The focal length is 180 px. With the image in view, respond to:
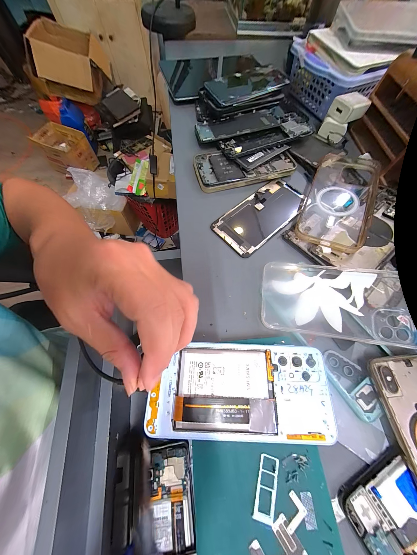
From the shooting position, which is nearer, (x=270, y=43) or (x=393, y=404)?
(x=393, y=404)

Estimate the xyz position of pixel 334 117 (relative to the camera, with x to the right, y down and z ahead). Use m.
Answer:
(0.216, -0.275, 0.306)

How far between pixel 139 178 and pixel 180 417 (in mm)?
857

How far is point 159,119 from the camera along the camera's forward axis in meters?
1.278

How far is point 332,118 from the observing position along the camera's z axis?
1.009 feet

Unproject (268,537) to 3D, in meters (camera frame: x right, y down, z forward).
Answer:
(0.045, 0.194, 0.132)

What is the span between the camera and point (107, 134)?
1.324 meters

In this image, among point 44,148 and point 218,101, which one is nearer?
point 218,101

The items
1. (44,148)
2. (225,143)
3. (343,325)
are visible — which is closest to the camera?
(343,325)

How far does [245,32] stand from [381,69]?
17.18 inches

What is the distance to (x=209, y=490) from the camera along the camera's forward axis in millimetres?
137

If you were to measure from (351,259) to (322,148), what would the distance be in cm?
21.5

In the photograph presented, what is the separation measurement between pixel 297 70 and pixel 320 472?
0.621 m

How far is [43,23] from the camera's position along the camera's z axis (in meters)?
1.204

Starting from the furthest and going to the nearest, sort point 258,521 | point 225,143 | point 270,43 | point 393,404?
point 270,43 → point 225,143 → point 393,404 → point 258,521

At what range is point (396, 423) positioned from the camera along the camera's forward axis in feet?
0.525

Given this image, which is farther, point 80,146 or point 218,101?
point 80,146

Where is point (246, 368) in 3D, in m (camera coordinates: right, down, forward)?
(0.036, 0.086, 0.169)

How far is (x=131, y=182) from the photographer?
742 mm

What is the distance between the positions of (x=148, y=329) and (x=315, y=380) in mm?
162

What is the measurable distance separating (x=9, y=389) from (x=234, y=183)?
382 mm

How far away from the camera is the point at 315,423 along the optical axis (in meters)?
0.153

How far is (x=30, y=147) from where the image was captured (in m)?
1.364
